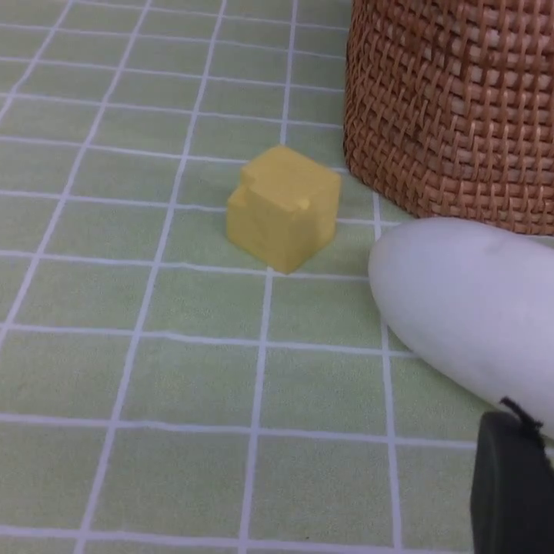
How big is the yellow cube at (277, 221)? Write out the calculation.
Physical size ≈ 4.6 cm
Edge pixels: (259, 259), (309, 159)
Size in the image = √((309 − 259)² + (259 − 159)²) = 112 px
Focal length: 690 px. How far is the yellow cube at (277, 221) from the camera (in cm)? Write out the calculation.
Depth = focal length × physical size / size in the image = 690 × 4.6 / 112 = 28.3 cm
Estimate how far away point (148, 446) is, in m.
0.23
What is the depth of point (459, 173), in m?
0.29
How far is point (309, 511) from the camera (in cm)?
21.6
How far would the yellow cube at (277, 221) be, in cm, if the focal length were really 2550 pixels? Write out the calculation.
Depth = focal length × physical size / size in the image = 2550 × 4.6 / 112 = 104.7 cm
